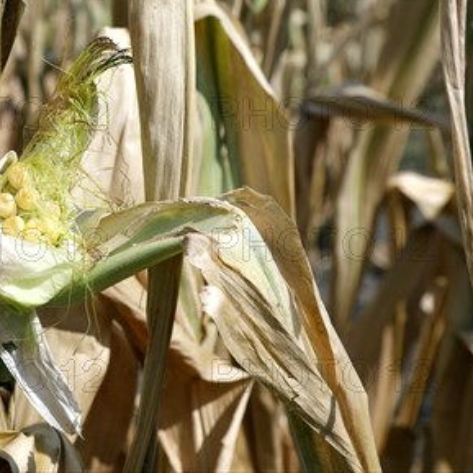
- How far away from the viewer does the exposed cob tip at (x=53, y=156) sit? Measure in cm.
- It's about 62.3cm away.
- If you measured the exposed cob tip at (x=53, y=156) with a tape, what would you get along its longest side? Measure in cm.
- Probably 8.5cm.
